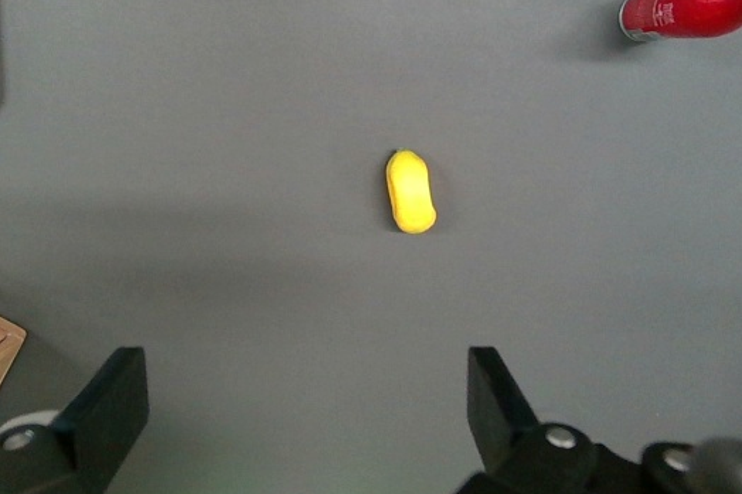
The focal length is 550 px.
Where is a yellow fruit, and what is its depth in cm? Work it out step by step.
Pixel: (405, 170)
Endpoints: (402, 149), (417, 232)
Apparent size = √((417 − 402)² + (232 − 149)²) = 84 px
True size ≈ 8.5 cm
Depth = focal length × true size / apparent size = 550 × 8.5 / 84 = 55.7 cm
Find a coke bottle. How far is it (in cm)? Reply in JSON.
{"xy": [711, 6], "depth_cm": 42.5}
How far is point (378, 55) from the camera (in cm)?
55.4
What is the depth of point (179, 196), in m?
0.580
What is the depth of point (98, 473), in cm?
11.4
